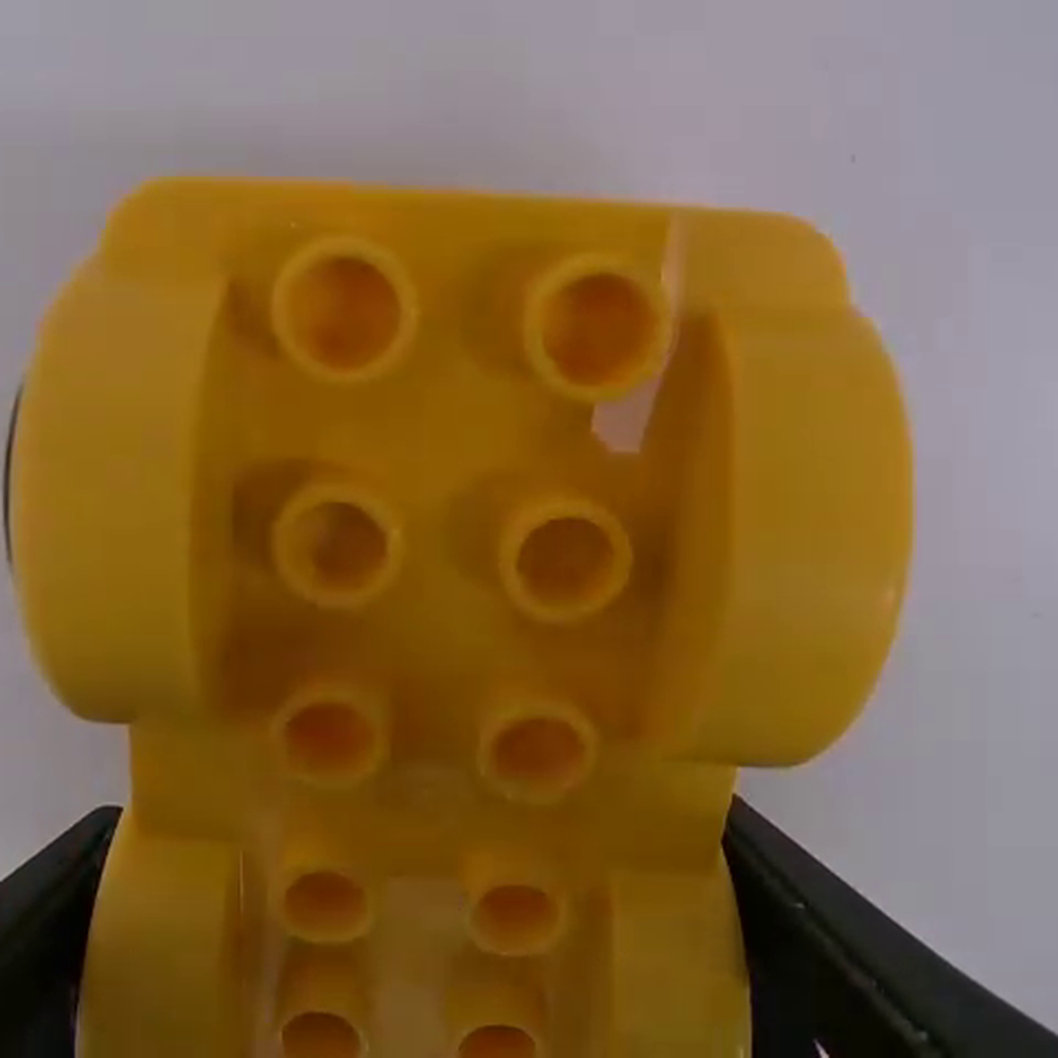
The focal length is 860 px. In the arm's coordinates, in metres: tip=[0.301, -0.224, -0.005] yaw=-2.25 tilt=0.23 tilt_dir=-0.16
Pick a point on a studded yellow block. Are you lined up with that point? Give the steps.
Studded yellow block: at (444, 552)
Going straight down, the gripper lands at: (411, 849)
Error right in the picture ≈ 0.005 m
Error up in the picture ≈ 0.039 m
Picture right, in the arm's axes = (cos(yaw), sin(yaw)) = (cos(-2.25), sin(-2.25)) = (-0.628, -0.778)
Picture up, in the arm's axes = (-sin(yaw), cos(yaw)) = (0.778, -0.628)
Move = error right × picture right + error up × picture up = 0.005 × (-0.628, -0.778) + 0.039 × (0.778, -0.628) = (0.027, -0.028) m
Goal = tip + move = (0.301, -0.224) + (0.027, -0.028) = (0.328, -0.252) m
Length of the move = √(0.027² + (-0.028)²) = 0.039 m
Lined up (within 0.02 m)? 0.039 ≥ 0.02, so no
